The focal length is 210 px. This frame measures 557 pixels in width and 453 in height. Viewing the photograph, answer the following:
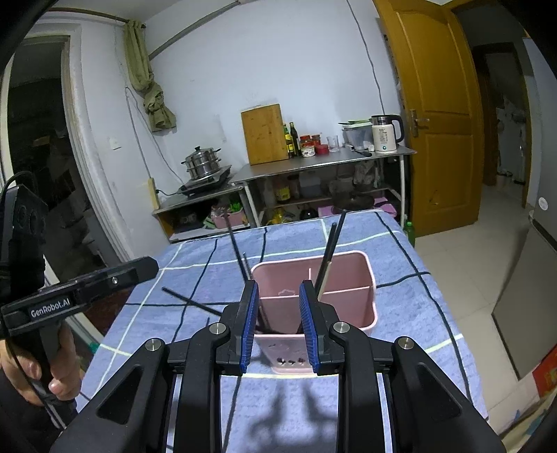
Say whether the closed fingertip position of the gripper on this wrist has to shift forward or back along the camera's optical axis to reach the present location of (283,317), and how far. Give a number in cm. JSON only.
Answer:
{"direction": "forward", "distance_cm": 13.2}

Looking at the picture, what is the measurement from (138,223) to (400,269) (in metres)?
1.49

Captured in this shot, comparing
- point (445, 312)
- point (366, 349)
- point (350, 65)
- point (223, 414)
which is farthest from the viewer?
point (350, 65)

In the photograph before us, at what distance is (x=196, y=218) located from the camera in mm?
1533

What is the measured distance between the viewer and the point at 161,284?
539 mm

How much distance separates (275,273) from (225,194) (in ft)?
3.86

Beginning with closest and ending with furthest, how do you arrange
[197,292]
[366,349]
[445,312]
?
[366,349] < [445,312] < [197,292]

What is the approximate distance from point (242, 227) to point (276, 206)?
357mm

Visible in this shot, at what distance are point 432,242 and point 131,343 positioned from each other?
1842 mm

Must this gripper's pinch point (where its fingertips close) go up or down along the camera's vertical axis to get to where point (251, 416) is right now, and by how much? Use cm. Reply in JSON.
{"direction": "down", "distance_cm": 21.2}

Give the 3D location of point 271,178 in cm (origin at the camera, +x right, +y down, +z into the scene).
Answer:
(-4.2, -41.7, 156.8)

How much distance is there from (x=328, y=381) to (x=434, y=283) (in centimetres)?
26.0

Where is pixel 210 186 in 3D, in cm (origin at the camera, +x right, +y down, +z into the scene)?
(-43.1, -31.0, 132.1)

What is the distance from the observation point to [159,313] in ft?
1.43

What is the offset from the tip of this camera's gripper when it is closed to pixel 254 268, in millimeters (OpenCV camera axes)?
(-30, 8, 153)

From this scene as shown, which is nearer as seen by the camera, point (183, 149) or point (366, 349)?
point (366, 349)

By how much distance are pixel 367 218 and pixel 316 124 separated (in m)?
1.20

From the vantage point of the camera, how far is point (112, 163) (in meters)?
1.03

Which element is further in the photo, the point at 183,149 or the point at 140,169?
the point at 183,149

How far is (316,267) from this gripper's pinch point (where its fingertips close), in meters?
0.16

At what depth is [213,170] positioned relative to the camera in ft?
4.66

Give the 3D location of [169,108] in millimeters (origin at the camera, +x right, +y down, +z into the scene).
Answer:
(-918, -1079, 1443)

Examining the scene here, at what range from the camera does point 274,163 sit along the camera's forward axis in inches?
58.46

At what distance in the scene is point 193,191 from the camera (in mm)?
1354

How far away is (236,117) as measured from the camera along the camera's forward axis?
1489 millimetres

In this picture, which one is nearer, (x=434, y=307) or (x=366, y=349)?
(x=366, y=349)

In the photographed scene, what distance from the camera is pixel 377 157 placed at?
3.609ft
